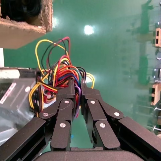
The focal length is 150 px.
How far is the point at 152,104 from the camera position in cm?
523.7

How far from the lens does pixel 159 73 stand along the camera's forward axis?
550.9 centimetres

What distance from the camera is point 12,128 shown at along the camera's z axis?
0.442 m

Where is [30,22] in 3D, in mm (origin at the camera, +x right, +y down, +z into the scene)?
(-115, -132, 327)

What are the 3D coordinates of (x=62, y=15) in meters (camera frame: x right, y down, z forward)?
(-0.229, -0.798, 1.797)

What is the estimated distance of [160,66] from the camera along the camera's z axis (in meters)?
5.615

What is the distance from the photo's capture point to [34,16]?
0.320m

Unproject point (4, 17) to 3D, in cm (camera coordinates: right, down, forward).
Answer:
(-16.2, -13.5, 29.8)

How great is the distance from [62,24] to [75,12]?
31.7cm

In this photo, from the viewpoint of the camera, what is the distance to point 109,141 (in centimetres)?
7.8

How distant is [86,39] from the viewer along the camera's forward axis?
86.80 inches

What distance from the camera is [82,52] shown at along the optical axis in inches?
84.93

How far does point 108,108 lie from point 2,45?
0.317 metres

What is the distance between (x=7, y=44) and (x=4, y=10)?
0.077m

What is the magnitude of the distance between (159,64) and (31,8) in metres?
6.087

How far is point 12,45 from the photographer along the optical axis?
0.345 m

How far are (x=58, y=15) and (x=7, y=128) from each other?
1.614 m

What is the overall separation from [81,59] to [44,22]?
6.067 feet
